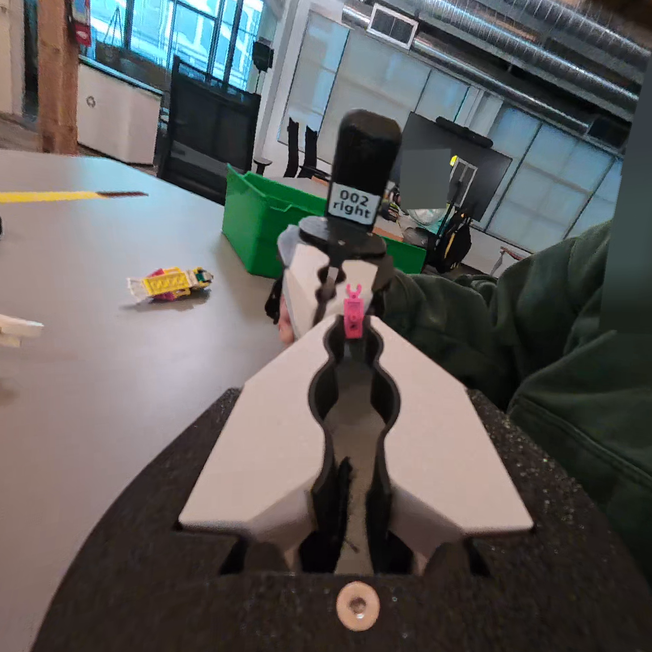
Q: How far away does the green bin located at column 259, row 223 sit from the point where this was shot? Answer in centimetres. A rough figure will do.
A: 48 cm
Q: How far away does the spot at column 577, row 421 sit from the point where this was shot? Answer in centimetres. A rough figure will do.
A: 24 cm
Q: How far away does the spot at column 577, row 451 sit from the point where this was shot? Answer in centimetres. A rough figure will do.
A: 23 cm
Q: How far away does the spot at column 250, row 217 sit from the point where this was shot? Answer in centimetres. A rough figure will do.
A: 51 cm
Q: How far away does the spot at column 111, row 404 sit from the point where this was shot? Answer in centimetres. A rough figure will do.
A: 22 cm
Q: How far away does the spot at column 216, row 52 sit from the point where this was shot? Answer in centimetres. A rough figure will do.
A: 520 cm
